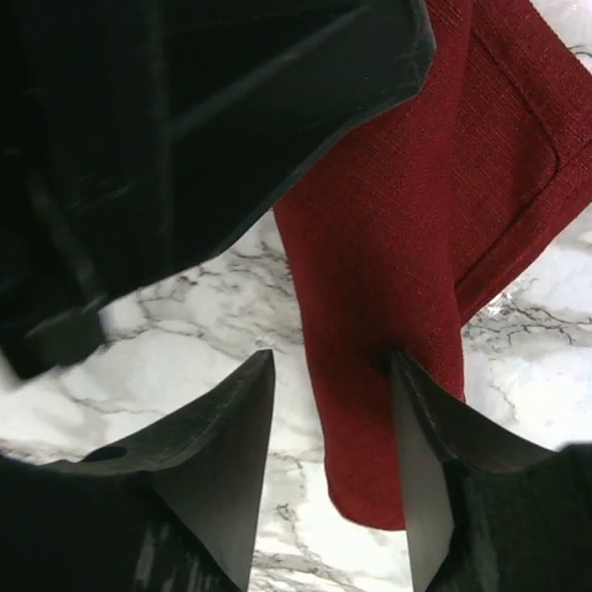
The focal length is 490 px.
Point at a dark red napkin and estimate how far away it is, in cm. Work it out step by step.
Pixel: (434, 204)
Edge pixels: (317, 402), (551, 32)
Size in the image = sqrt((551 - 317)**2 + (402 - 32)**2) = 438 px
Physical size ~ 13.7 cm
Distance from the camera = focal length * physical size / size in the image = 490 * 13.7 / 438 = 15.3 cm
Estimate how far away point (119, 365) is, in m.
0.202
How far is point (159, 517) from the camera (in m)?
0.062
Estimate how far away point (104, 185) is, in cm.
4.8
